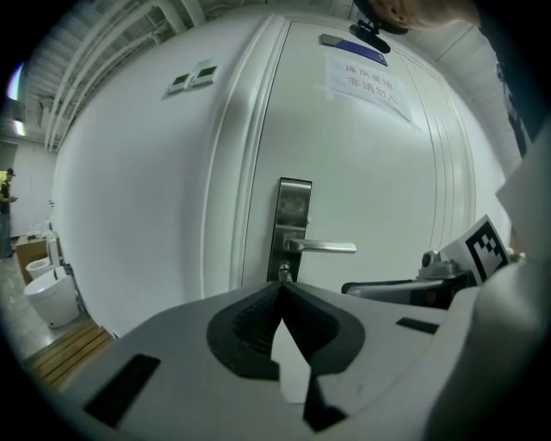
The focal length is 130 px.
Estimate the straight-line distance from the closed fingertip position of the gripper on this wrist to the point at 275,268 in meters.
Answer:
0.170

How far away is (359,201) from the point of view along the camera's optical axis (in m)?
0.271

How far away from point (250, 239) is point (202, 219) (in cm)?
11.2

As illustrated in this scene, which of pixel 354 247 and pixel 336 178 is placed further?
pixel 336 178

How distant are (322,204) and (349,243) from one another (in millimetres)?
112

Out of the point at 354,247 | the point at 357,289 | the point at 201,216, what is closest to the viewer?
the point at 357,289

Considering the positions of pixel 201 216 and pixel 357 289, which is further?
pixel 201 216

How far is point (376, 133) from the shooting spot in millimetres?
259

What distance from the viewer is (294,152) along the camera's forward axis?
27.1cm

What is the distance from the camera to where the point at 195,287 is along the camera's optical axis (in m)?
0.267

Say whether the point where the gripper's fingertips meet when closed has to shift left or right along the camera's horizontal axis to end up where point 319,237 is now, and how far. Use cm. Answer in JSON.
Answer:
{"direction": "right", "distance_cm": 8.6}

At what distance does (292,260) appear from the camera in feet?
0.881

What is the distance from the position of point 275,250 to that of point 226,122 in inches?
12.21

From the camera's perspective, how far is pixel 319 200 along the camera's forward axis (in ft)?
0.897

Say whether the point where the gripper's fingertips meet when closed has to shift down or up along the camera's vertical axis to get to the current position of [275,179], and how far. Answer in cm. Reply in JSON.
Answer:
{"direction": "up", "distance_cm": 13.9}

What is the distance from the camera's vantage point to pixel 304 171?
27.2 cm

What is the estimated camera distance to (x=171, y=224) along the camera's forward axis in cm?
27.8

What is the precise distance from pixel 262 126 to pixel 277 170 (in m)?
0.120

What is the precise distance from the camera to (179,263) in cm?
28.0

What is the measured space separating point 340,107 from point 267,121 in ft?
0.655

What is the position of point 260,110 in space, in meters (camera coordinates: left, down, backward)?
(0.041, -0.268, -0.264)

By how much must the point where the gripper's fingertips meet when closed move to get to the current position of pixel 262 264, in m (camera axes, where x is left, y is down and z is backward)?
(0.042, 0.049, -0.171)

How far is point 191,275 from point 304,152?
39.3 cm

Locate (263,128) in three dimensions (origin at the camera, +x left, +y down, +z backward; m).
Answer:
(0.033, -0.215, -0.271)

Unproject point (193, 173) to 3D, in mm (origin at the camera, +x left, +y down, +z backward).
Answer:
(198, -108, -267)

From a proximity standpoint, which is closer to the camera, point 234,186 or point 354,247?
point 354,247

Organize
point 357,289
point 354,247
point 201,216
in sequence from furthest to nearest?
1. point 201,216
2. point 354,247
3. point 357,289
